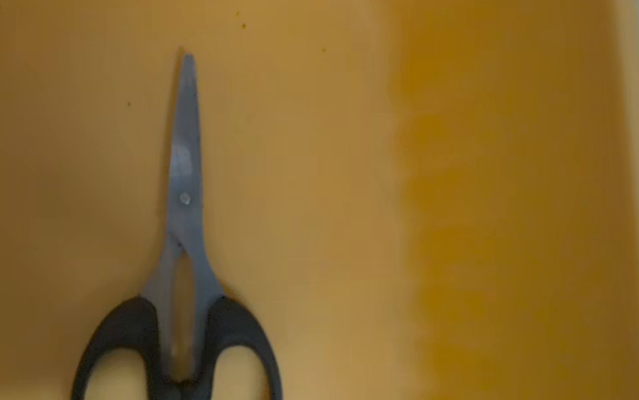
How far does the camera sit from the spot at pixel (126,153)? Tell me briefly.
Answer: The spot at pixel (126,153) lies at roughly 118 mm from the camera.
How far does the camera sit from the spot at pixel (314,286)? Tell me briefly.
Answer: The spot at pixel (314,286) lies at roughly 140 mm from the camera.
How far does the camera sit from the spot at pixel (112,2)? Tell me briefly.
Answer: The spot at pixel (112,2) lies at roughly 118 mm from the camera.
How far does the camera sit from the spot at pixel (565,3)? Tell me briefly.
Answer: The spot at pixel (565,3) lies at roughly 107 mm from the camera.
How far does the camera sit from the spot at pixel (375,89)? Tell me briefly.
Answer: The spot at pixel (375,89) lies at roughly 151 mm from the camera.
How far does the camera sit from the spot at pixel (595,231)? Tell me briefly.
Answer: The spot at pixel (595,231) lies at roughly 108 mm from the camera.
